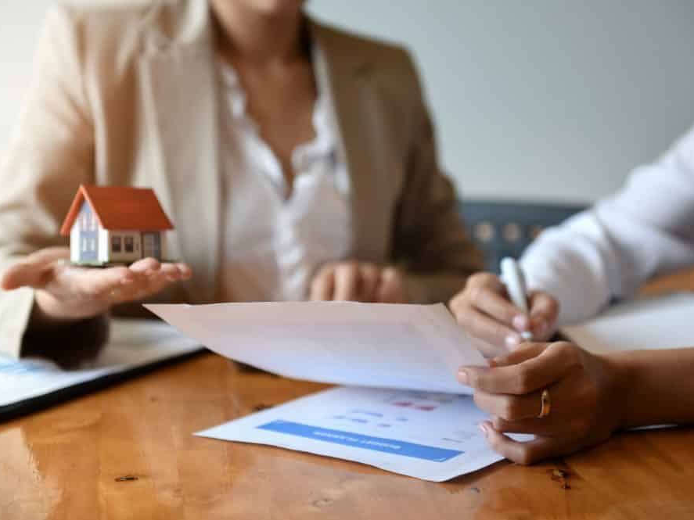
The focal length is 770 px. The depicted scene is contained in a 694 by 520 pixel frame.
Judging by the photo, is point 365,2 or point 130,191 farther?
point 365,2

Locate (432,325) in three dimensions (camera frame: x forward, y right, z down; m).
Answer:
(0.45, 0.05, 0.04)

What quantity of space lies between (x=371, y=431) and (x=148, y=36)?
74cm

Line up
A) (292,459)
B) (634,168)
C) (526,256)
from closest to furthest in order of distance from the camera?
1. (292,459)
2. (526,256)
3. (634,168)

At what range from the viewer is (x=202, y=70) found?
107cm

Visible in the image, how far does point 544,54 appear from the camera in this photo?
2133mm

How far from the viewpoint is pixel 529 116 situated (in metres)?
2.14

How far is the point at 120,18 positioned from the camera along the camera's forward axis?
42.3 inches

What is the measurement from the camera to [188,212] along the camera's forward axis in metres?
1.00

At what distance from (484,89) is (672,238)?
1139 mm

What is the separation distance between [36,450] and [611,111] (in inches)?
76.2

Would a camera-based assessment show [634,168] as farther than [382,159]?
Yes

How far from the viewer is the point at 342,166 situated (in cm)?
121

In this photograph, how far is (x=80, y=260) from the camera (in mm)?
546

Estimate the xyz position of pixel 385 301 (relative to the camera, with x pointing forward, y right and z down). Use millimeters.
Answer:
(878, 44, 47)

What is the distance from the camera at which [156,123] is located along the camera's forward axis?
39.4 inches

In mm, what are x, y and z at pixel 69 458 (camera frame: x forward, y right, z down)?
(484, -173, 124)

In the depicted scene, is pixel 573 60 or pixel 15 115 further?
pixel 573 60

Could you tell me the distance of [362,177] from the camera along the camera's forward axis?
123 cm

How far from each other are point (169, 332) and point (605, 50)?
5.48ft

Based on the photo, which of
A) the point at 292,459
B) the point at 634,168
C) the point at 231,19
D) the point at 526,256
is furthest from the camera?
the point at 634,168

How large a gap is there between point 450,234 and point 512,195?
0.88 metres

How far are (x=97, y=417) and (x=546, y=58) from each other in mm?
1846
